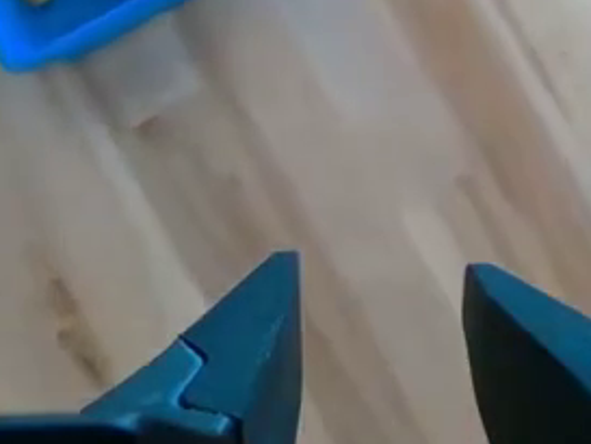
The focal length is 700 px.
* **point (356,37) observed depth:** 30.2 cm.
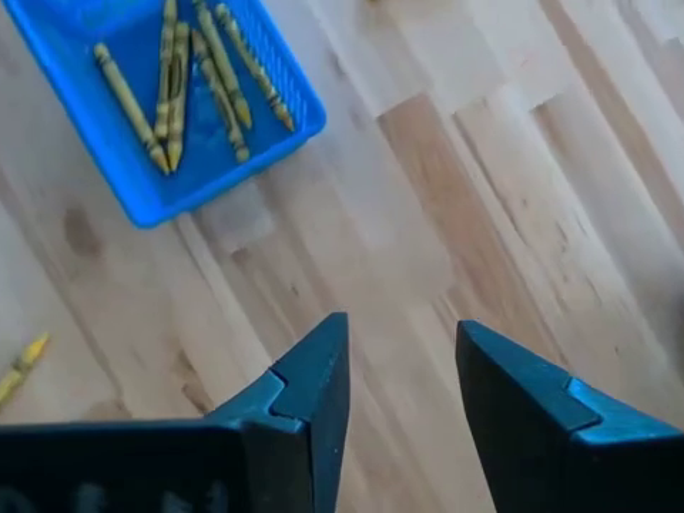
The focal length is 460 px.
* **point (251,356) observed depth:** 29.6 cm.
